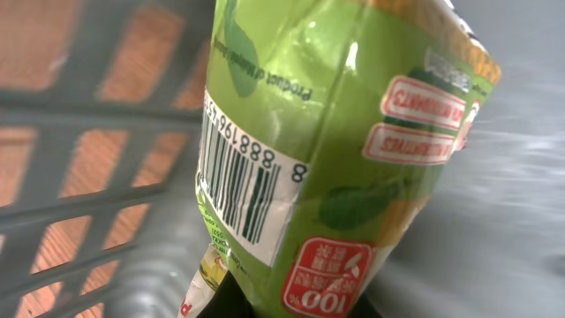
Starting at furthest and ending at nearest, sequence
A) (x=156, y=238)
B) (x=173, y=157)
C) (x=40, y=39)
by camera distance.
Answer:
(x=156, y=238) > (x=173, y=157) > (x=40, y=39)

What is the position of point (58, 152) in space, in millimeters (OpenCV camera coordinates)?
(-58, -2, 73)

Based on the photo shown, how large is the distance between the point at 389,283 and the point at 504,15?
92 mm

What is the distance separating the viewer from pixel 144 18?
6.6 centimetres

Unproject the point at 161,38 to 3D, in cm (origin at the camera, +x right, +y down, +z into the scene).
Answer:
(-3.1, -3.1, 7.2)

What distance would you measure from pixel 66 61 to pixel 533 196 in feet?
0.411

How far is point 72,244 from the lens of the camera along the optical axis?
0.330ft

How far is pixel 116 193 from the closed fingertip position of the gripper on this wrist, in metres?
0.061

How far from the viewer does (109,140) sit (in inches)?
3.21

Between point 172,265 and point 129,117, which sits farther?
point 172,265

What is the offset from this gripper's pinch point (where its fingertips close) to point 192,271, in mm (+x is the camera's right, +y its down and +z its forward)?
(-44, 21, 44)

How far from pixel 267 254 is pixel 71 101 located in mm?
58

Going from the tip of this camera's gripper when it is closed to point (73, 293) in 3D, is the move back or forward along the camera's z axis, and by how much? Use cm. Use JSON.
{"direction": "forward", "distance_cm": 2.6}

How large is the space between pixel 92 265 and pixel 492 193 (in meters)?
0.150

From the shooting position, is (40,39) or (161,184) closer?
(40,39)

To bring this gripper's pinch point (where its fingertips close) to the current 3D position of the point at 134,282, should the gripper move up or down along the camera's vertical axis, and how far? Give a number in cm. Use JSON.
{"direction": "down", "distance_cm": 2.9}

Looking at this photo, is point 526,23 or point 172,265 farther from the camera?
point 172,265

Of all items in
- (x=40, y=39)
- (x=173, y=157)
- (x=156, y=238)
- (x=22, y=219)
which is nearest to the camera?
(x=40, y=39)

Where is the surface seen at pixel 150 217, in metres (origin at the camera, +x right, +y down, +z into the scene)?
(-0.057, 0.025, 0.123)

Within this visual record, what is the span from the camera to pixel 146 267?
0.467 ft

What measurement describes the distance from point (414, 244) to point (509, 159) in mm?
39

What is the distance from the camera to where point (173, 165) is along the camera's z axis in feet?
0.357

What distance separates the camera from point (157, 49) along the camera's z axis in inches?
2.89

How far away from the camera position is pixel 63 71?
0.061m

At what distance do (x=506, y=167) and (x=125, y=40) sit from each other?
109 mm

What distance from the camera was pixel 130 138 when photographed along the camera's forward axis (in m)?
0.086

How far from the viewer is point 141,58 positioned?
0.236ft
